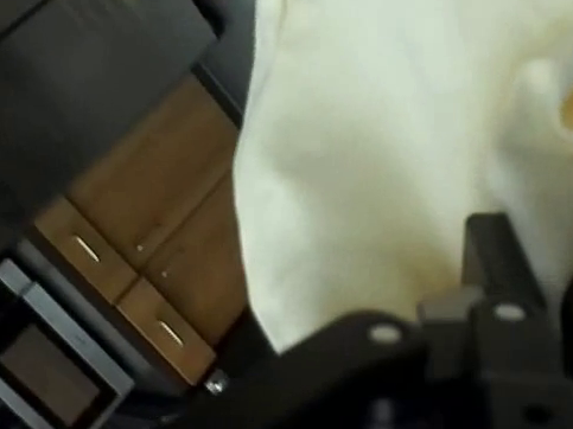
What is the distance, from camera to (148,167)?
9.165 feet

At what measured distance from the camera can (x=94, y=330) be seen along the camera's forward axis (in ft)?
9.113

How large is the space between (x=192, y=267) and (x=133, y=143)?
17.19 inches

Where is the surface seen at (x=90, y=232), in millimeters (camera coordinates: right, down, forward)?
(-575, 52, 2645)

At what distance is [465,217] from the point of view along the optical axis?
0.162 m

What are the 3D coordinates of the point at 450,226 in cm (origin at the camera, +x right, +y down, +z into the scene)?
(3.1, 0.2, 16.3)

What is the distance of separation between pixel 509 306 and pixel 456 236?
0.123 feet

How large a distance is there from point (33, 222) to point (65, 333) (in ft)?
1.764

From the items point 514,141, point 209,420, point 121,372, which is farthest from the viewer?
point 121,372

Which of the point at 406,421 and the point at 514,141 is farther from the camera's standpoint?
the point at 514,141

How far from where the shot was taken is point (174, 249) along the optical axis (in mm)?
2812

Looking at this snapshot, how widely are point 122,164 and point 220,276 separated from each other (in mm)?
493

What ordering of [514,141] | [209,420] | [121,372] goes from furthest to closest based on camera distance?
[121,372] > [514,141] > [209,420]

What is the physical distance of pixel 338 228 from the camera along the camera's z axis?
167 millimetres

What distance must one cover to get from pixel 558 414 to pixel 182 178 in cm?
279.9

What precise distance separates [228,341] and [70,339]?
488 mm

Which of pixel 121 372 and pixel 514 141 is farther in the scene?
pixel 121 372

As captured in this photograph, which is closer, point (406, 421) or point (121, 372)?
point (406, 421)

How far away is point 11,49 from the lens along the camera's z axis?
235.1 cm

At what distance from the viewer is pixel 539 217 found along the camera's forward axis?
0.496ft

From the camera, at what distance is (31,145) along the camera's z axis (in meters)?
2.367

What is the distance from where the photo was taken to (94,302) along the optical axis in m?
2.636

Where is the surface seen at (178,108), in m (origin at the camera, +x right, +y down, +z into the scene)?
(-0.351, -0.352, 2.896)
